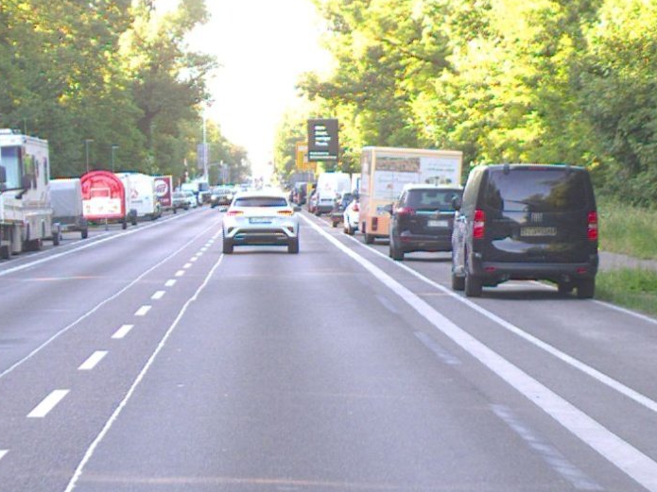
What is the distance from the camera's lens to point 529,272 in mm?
45851

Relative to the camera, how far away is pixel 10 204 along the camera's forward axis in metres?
73.2

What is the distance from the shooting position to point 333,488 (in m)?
16.3

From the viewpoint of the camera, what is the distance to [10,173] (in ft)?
241

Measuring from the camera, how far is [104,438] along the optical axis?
1970cm

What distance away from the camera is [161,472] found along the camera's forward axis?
57.2 ft

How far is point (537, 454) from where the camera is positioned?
18.6 metres

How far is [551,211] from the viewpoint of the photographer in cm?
4570

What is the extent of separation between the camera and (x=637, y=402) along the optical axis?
23.4m
